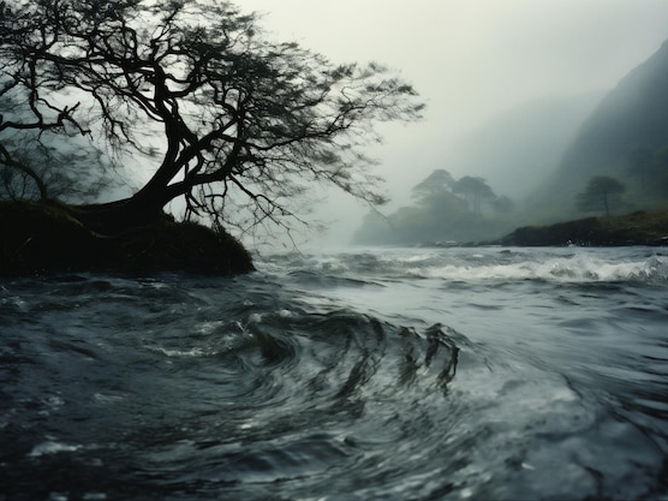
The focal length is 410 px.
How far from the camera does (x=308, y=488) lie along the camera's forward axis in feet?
5.03

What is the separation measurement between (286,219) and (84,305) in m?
5.85

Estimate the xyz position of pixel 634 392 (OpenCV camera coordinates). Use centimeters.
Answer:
(192, 91, 268)

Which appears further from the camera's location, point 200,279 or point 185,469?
point 200,279

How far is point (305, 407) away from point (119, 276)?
22.4 ft

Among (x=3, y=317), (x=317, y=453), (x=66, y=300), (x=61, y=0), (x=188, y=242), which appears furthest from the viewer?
(x=188, y=242)

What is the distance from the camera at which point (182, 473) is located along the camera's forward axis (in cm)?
159

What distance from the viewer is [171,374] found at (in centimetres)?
298

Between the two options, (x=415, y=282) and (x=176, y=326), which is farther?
(x=415, y=282)

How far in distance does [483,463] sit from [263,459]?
0.91 meters

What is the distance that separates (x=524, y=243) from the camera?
2271 inches

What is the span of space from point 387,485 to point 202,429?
3.31ft

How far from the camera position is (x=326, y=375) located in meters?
3.07

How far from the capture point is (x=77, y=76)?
964cm

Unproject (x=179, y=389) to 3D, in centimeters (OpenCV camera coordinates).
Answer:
(-102, 92, 267)

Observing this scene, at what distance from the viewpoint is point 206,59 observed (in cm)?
833

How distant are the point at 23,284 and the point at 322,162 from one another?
6378 millimetres

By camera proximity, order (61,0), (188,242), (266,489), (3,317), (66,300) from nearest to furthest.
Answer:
1. (266,489)
2. (3,317)
3. (66,300)
4. (61,0)
5. (188,242)

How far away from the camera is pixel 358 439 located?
6.45 feet

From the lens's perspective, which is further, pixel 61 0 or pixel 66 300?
pixel 61 0

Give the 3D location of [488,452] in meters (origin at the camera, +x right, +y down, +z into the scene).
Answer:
(0.66, 0.86, 1.77)

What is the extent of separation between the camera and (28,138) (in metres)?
11.1

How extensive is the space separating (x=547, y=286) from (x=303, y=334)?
7230 millimetres
